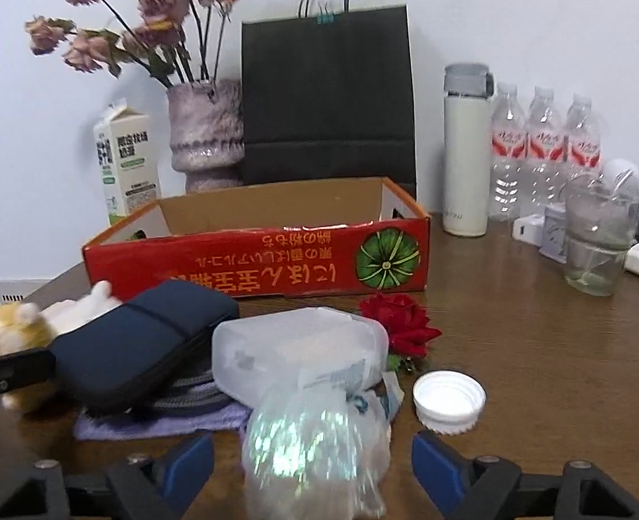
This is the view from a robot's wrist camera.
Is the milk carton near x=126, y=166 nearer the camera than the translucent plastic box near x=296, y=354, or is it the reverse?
Closer: the translucent plastic box
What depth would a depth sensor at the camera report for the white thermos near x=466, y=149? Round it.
Approximately 52 centimetres.
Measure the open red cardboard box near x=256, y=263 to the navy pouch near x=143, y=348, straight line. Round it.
Best guess: 16 centimetres.
